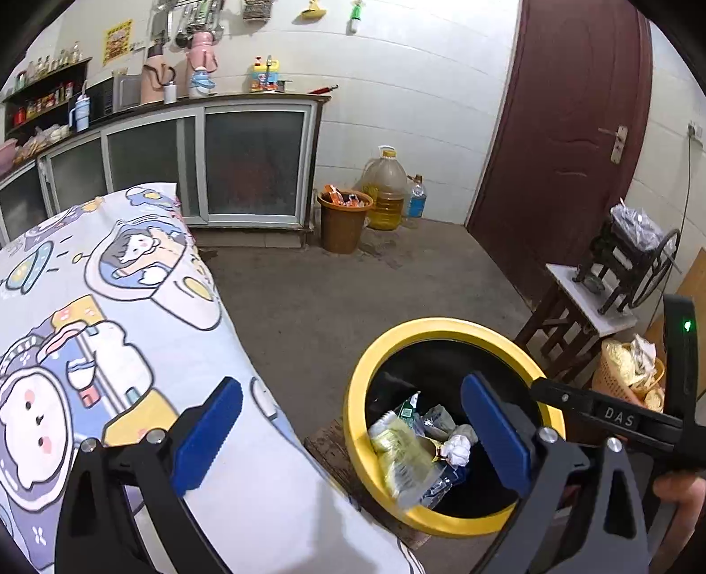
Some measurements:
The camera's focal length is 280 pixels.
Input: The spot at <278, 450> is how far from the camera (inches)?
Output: 6.2 in or so.
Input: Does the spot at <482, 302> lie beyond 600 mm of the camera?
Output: yes
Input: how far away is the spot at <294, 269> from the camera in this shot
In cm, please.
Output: 120.0 cm from the camera.
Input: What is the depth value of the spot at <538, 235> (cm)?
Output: Looks like 122.4 cm.
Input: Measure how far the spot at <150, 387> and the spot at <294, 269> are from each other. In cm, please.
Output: About 105.5 cm.
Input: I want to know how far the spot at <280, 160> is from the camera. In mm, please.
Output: It's about 1062 mm away.
